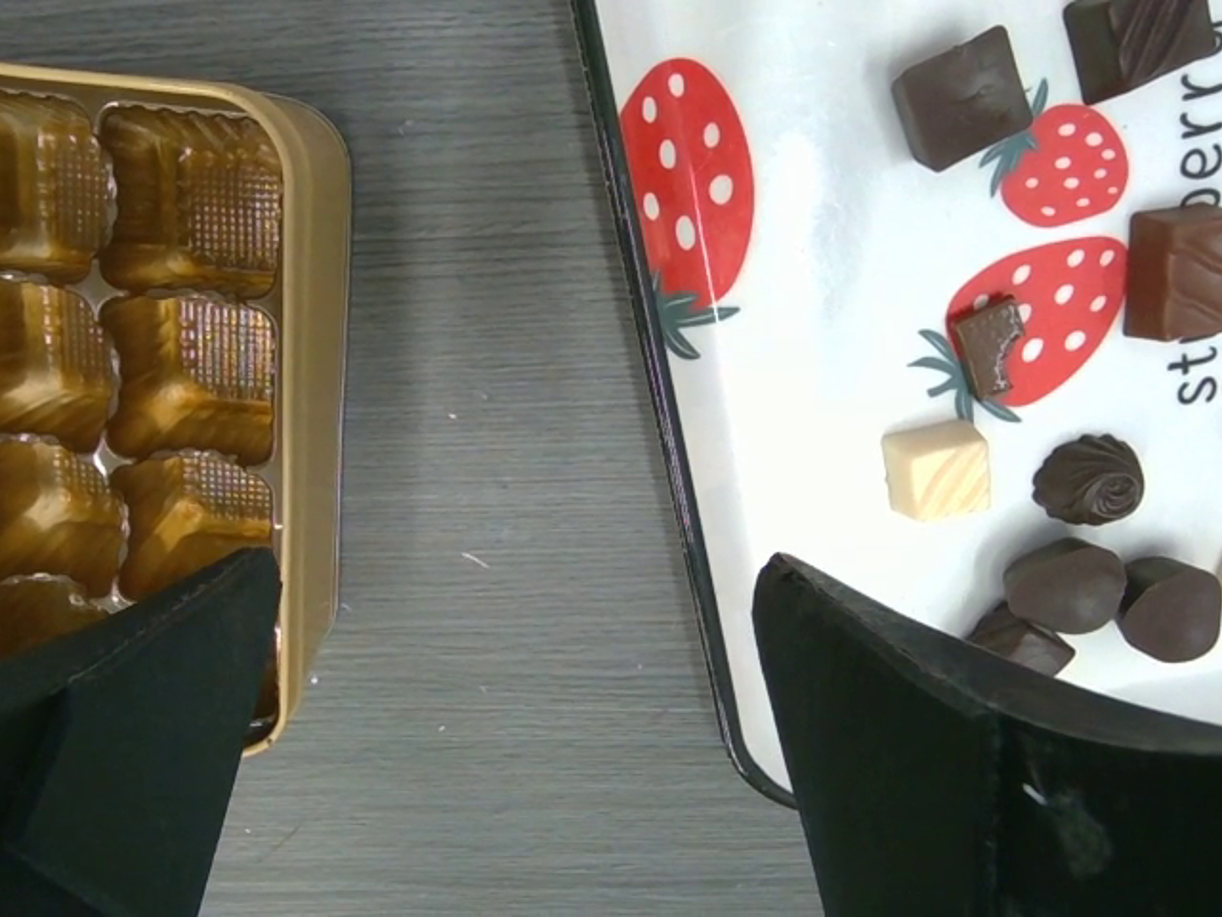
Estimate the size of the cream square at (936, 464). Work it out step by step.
Real size ≈ 2.8 cm
Opposite edges: (930, 427), (946, 517)
Apparent size = √((946 − 930)² + (517 − 427)²) = 91 px
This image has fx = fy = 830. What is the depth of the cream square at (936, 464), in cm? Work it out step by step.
Distance from the camera = focal length × real size / apparent size = 830 × 2.8 / 91 = 25.5 cm
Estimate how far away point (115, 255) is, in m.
0.20
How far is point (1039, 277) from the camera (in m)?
0.24
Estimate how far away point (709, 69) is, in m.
0.22
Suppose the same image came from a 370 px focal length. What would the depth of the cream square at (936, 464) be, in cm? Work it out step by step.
Distance from the camera = focal length × real size / apparent size = 370 × 2.8 / 91 = 11.4 cm
